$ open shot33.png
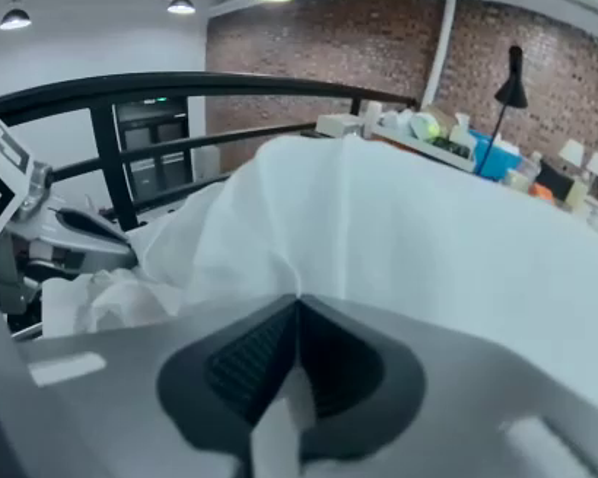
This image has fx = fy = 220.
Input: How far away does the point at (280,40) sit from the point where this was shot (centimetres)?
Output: roughly 287 centimeters
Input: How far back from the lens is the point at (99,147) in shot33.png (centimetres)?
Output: roughly 43 centimeters
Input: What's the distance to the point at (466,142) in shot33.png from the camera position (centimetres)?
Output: roughly 61 centimeters
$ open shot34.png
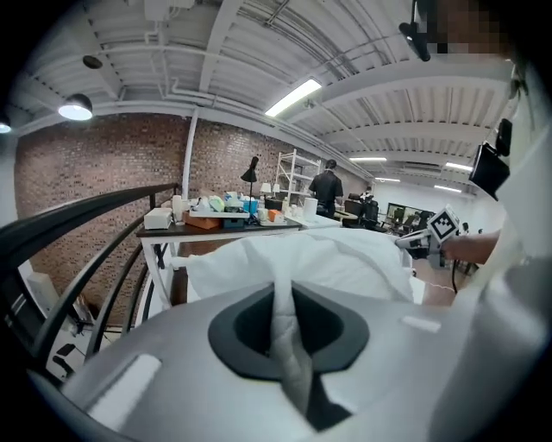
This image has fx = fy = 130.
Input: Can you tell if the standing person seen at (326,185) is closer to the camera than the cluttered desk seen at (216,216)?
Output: no
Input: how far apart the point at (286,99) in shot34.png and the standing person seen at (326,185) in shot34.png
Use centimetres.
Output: roughly 139 centimeters
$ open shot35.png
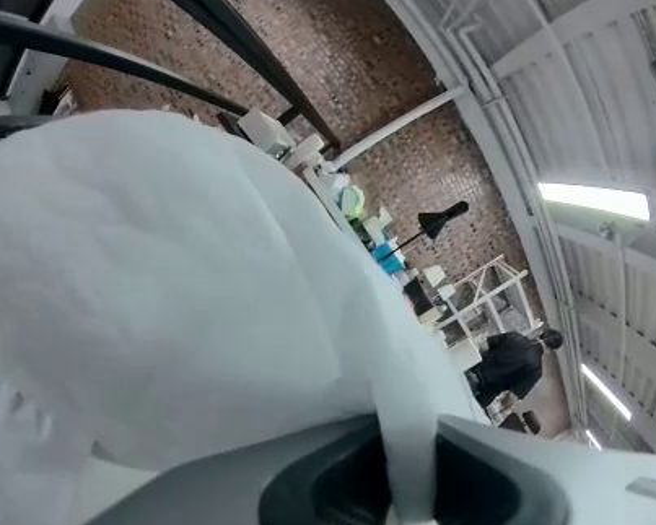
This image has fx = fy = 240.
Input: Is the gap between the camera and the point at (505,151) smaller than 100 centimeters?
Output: no
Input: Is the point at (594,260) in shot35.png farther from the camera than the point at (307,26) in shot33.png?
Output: no
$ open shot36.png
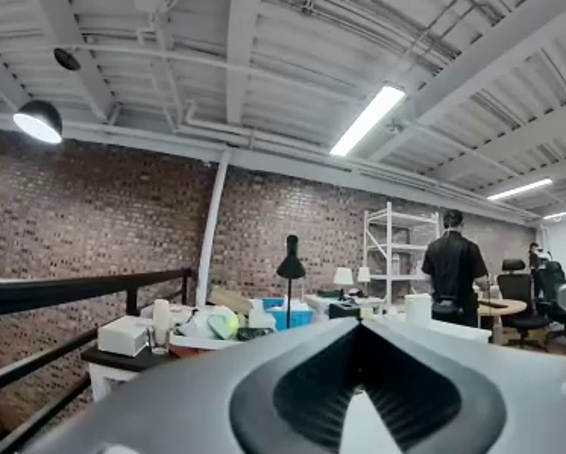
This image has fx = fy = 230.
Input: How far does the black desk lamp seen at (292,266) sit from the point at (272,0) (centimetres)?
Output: roughly 193 centimeters
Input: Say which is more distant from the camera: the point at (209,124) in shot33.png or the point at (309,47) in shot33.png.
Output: the point at (209,124) in shot33.png
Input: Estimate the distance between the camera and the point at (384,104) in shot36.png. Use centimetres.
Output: roughly 151 centimeters
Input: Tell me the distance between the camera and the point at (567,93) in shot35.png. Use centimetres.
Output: roughly 132 centimeters
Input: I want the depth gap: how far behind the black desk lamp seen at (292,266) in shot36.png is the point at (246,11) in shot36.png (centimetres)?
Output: roughly 31 centimeters
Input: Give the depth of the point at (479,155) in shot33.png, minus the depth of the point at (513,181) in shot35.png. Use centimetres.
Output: -178 centimeters
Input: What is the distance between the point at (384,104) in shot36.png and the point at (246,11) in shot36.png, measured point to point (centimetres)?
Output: roughly 127 centimeters
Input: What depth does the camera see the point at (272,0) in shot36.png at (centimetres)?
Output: roughly 135 centimeters
